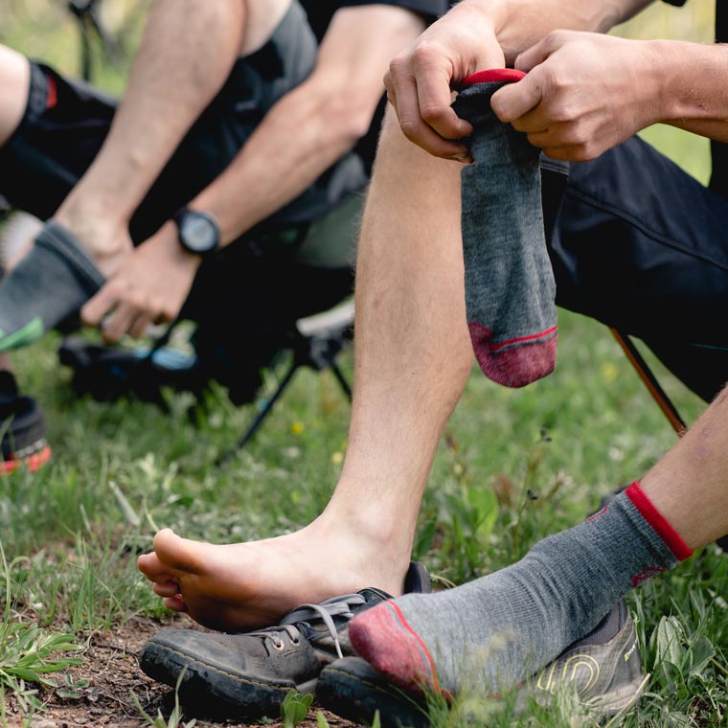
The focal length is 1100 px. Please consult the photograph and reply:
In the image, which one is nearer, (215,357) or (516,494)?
(516,494)

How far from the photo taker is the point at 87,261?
2.43 meters

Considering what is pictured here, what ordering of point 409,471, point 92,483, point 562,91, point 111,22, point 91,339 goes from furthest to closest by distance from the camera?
point 111,22
point 91,339
point 92,483
point 409,471
point 562,91

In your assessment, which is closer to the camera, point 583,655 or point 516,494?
point 583,655

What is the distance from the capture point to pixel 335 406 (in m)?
3.35

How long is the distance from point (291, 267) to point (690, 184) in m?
1.21

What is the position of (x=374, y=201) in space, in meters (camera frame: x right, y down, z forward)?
(0.02, -0.27, 1.80)

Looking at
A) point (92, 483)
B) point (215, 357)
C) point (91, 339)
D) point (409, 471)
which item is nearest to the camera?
point (409, 471)

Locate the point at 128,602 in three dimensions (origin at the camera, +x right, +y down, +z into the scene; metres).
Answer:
(-0.39, 0.39, 1.79)

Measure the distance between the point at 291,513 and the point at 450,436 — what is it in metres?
0.52

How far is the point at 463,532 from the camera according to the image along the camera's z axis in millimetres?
2162

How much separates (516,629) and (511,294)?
0.43 m

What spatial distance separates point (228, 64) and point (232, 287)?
1.95ft

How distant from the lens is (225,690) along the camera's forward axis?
137 cm

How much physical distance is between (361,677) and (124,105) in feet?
5.24

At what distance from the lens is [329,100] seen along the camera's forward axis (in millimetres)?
2587

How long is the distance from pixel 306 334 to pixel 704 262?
134 centimetres

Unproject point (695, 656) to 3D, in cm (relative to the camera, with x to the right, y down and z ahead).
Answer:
(48, 42, 162)

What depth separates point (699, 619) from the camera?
1.78 metres

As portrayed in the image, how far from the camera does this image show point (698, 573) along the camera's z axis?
81.0 inches

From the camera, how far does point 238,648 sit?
4.70ft

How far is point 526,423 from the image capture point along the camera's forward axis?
133 inches

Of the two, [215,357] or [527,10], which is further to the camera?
[215,357]
